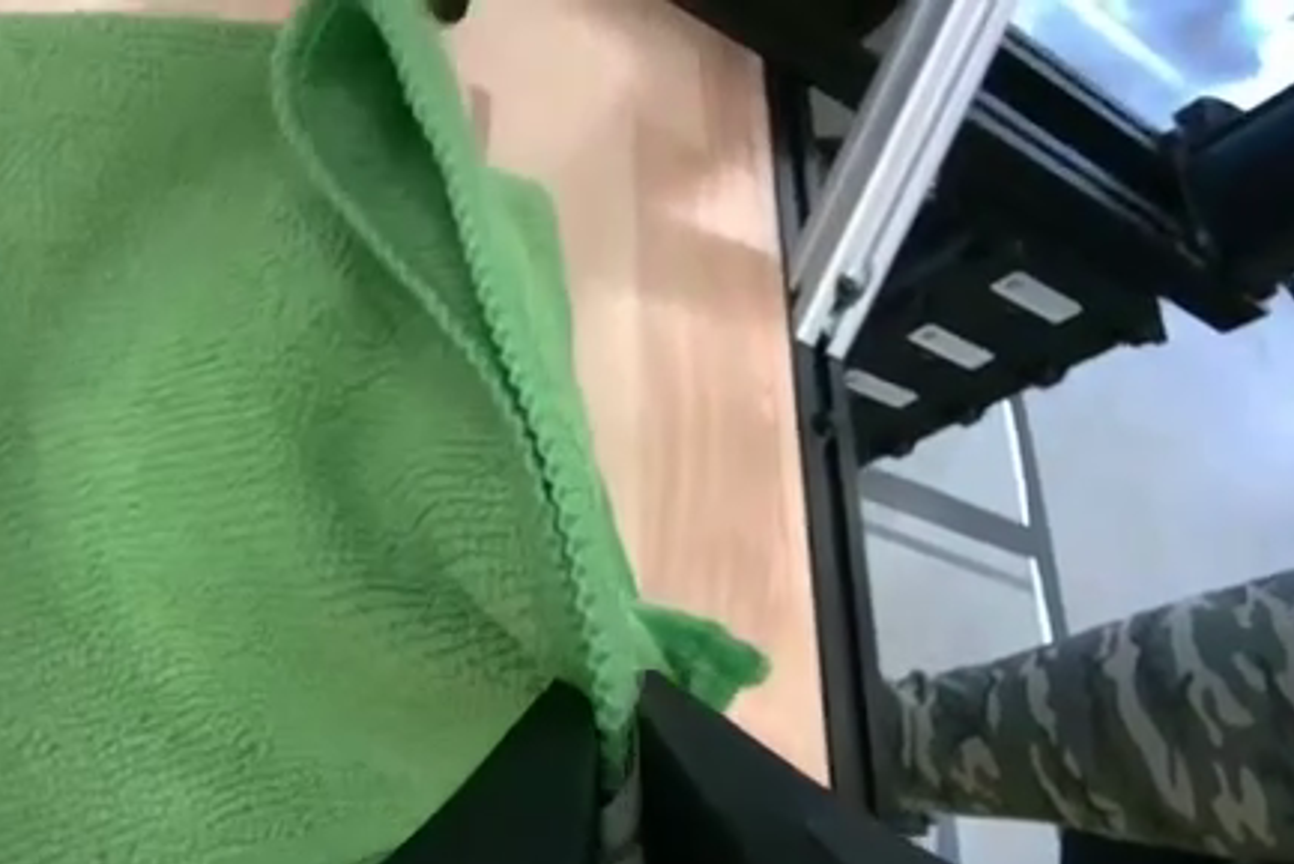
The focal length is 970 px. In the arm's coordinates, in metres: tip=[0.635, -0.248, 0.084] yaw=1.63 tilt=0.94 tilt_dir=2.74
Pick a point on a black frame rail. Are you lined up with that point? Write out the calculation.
Black frame rail: pixel (838, 524)
Where the gripper would land if lowered vertically: (411, 799)
Gap right in the picture: about 0.125 m
Gap up in the picture: about 0.088 m
Picture right, in the arm's axes = (cos(yaw), sin(yaw)) = (cos(1.63), sin(1.63)) = (-0.059, 0.998)
Picture up, in the arm's axes = (-sin(yaw), cos(yaw)) = (-0.998, -0.059)
Move = gap right * picture right + gap up * picture up = 0.125 * (-0.059, 0.998) + 0.088 * (-0.998, -0.059) = (-0.095, 0.120) m
Target = tip + move = (0.635, -0.248) + (-0.095, 0.120) = (0.540, -0.128) m
Distance to move = sqrt((-0.095)^2 + 0.120^2) = 0.153 m
Lined up (within 0.02 m)? 0.153 >= 0.02, so no
